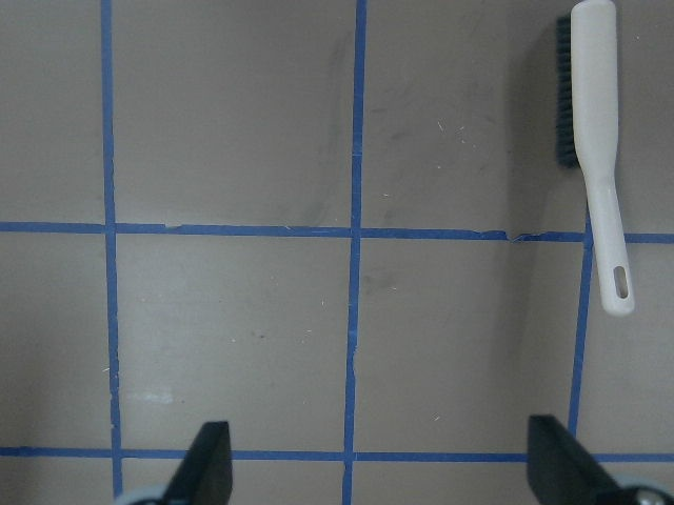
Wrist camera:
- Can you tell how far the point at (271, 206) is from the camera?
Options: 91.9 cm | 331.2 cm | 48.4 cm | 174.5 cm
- 48.4 cm
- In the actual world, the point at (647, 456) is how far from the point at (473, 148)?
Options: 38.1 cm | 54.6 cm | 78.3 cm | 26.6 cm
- 38.1 cm
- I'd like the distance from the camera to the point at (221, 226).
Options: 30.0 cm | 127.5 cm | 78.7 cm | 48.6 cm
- 48.6 cm
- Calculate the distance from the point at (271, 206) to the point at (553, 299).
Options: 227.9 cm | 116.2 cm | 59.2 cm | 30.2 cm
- 30.2 cm
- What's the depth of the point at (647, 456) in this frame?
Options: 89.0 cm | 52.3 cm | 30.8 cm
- 52.3 cm
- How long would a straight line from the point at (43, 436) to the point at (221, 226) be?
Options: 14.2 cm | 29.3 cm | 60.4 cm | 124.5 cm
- 29.3 cm
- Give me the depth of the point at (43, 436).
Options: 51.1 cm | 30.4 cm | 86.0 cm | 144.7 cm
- 51.1 cm
